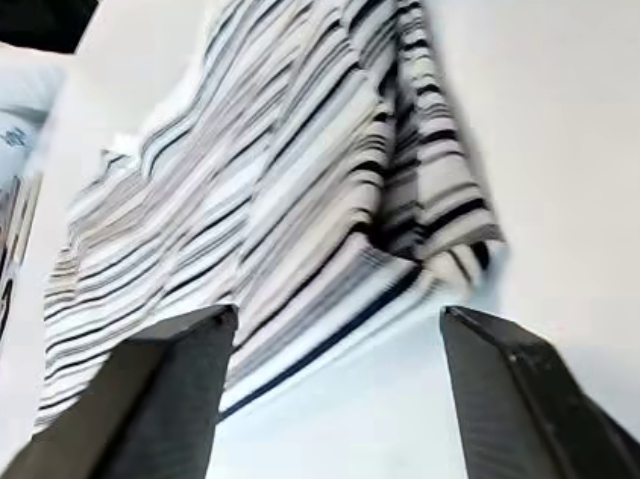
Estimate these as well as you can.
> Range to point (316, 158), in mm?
175 mm.
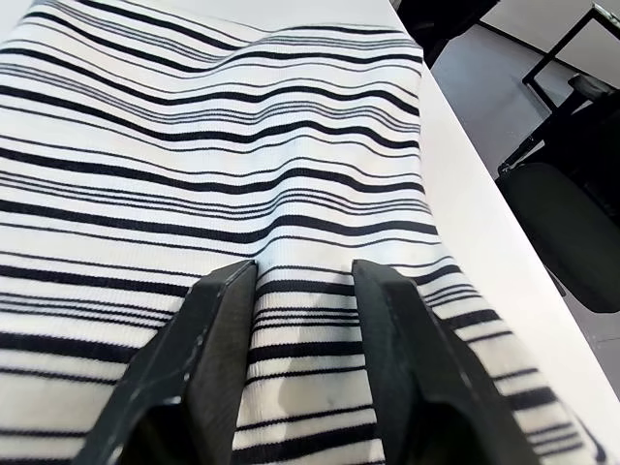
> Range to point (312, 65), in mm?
150 mm.
